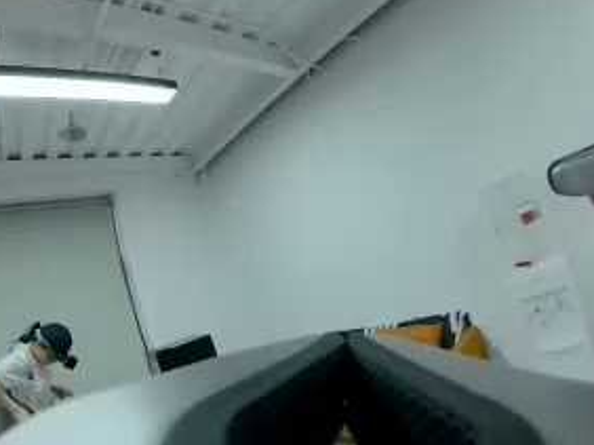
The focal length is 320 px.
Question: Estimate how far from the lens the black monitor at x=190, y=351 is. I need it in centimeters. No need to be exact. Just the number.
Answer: 188

